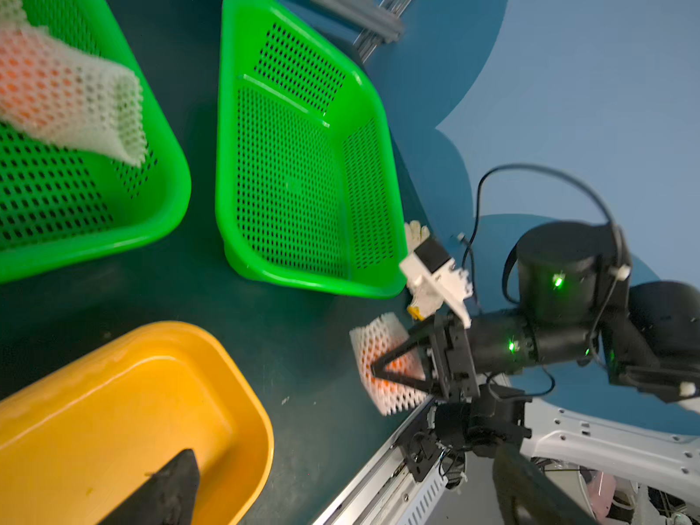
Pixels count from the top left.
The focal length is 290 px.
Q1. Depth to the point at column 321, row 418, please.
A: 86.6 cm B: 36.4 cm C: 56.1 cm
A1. B: 36.4 cm

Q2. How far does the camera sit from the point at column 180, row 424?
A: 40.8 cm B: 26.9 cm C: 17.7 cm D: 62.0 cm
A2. B: 26.9 cm

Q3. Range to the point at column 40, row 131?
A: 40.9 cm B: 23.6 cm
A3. B: 23.6 cm

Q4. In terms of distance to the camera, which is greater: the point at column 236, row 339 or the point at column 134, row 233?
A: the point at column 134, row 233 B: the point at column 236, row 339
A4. B: the point at column 236, row 339

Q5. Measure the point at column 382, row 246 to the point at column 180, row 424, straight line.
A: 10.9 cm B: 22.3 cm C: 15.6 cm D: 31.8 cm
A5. D: 31.8 cm

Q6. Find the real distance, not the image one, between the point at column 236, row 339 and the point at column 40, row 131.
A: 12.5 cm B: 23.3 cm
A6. B: 23.3 cm

